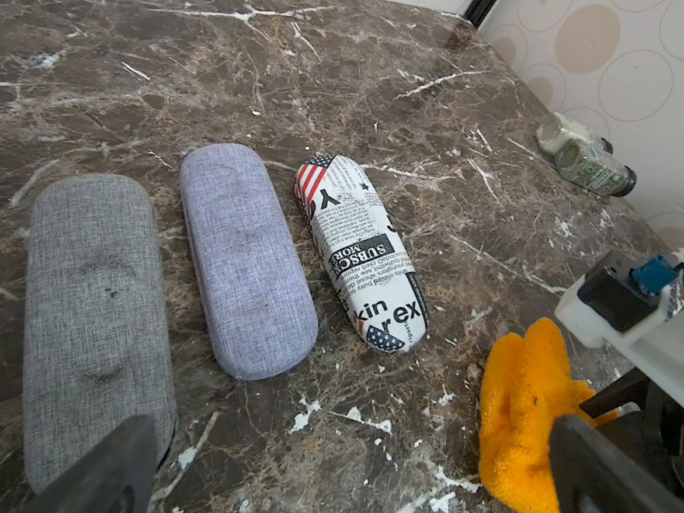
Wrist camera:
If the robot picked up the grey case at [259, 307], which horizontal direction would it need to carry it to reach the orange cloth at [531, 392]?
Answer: Right
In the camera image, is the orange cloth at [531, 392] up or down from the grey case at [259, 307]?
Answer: Down
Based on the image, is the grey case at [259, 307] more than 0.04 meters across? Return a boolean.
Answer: True
